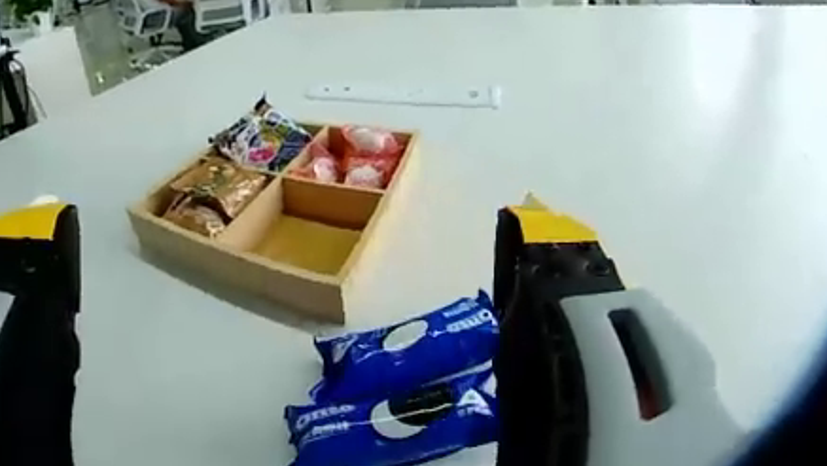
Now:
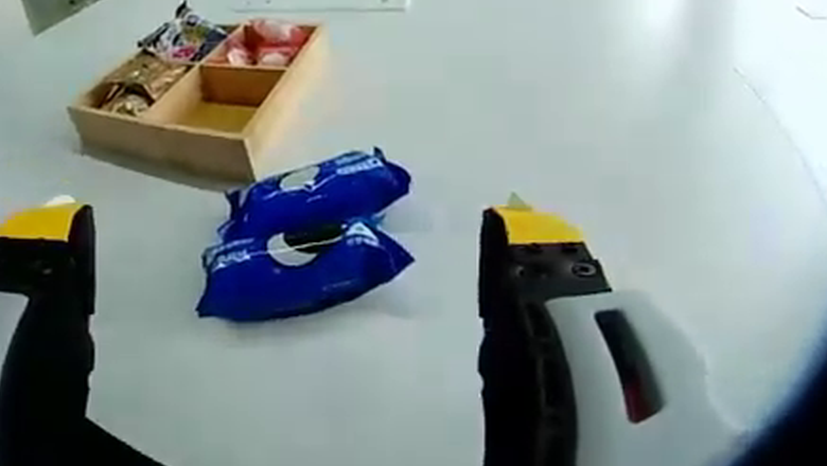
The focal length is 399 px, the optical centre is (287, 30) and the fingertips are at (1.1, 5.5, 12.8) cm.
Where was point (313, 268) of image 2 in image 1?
[417, 438]
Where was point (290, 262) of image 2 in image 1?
[394, 434]
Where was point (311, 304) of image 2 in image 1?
[406, 465]
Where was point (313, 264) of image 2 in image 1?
[418, 435]
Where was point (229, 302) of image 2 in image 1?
out of view
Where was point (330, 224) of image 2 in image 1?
[438, 389]
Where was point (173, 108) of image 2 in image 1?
[251, 229]
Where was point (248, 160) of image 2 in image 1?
[342, 302]
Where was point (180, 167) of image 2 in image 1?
[259, 296]
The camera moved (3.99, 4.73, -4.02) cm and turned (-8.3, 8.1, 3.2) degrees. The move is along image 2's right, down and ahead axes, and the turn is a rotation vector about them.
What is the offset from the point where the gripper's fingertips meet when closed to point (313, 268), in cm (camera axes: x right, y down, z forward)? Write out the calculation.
Match in image 1: (417, 438)
Lens distortion: too large to triangulate
Estimated depth ≈ 17.2 cm
Right of the camera ≈ 1.3 cm
Down from the camera ≈ 11.7 cm
Offset = (right, down, depth) - fingertips = (1.3, 11.7, 17.2) - (1.1, 5.5, 12.8) = (0.2, 6.2, 4.4) cm
Between the fingers? no
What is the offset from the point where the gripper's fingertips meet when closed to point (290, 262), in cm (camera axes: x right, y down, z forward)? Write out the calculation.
Match in image 1: (394, 434)
Lens distortion: too large to triangulate
Estimated depth ≈ 17.4 cm
Right of the camera ≈ 0.1 cm
Down from the camera ≈ 11.5 cm
Offset = (right, down, depth) - fingertips = (0.1, 11.5, 17.4) - (1.1, 5.5, 12.8) = (-1.0, 6.0, 4.6) cm
Between the fingers? no
